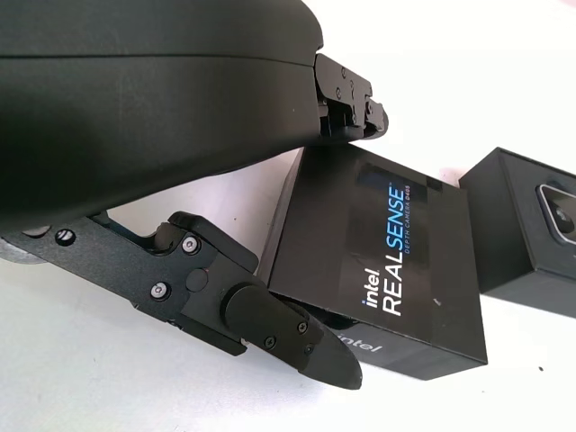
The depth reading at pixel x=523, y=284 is 181mm.
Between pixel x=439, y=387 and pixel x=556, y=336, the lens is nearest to pixel x=439, y=387.
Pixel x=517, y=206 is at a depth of 187mm.
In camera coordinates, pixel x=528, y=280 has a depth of 176mm.
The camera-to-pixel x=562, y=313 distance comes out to 205mm.
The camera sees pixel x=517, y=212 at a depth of 186mm.
